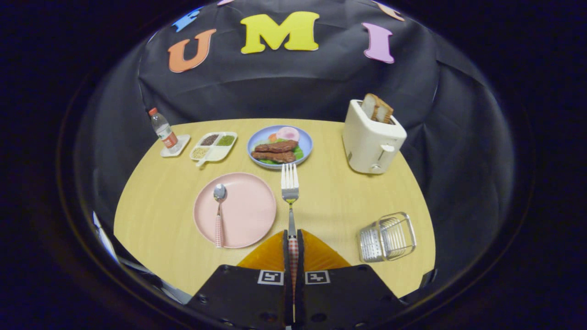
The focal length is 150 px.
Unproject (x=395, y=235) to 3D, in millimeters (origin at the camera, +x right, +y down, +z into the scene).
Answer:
(233, 184, 258)

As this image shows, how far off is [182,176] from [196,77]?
1.975 feet

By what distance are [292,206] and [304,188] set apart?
0.065 meters

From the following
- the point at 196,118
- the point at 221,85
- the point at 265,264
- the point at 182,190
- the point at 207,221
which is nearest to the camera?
the point at 265,264

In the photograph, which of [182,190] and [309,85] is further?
[309,85]

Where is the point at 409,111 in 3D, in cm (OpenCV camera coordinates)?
(65.6, -38.3, 60.8)

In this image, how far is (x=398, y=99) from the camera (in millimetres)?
569

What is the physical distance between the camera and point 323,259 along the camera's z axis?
80 mm

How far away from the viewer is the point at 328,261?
3.06 inches

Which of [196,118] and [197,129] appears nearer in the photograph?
[197,129]

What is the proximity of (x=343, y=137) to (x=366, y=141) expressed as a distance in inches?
7.03

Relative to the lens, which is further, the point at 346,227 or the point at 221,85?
the point at 221,85

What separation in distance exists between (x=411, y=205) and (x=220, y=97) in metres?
0.942

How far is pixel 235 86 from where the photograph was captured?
56.2 centimetres

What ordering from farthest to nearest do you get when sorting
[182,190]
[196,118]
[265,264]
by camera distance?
1. [196,118]
2. [182,190]
3. [265,264]

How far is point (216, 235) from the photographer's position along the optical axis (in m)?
0.233

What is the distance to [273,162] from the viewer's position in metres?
0.409

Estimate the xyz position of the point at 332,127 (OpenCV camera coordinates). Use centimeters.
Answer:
(14.5, -19.5, 57.9)

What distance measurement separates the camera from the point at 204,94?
0.562 metres

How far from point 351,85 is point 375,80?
0.453 feet

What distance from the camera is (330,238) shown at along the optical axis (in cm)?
28.0

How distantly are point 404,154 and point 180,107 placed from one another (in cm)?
144.4

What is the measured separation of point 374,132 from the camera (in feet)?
0.963
